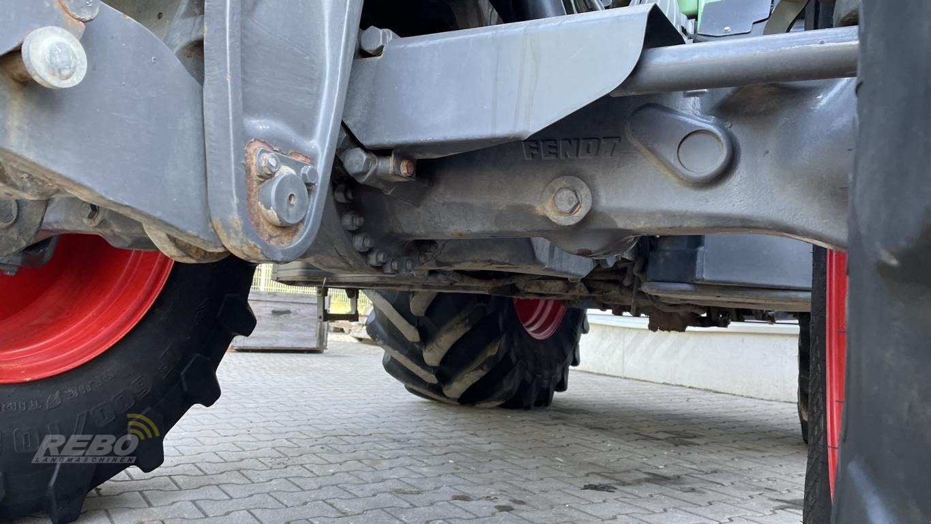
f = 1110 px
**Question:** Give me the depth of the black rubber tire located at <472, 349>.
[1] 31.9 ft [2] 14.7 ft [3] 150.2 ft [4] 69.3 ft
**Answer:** [2]

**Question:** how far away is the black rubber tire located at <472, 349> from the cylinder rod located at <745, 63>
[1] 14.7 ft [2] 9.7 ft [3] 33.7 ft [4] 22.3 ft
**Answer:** [2]

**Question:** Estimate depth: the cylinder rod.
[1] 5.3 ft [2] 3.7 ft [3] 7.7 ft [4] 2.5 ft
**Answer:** [1]

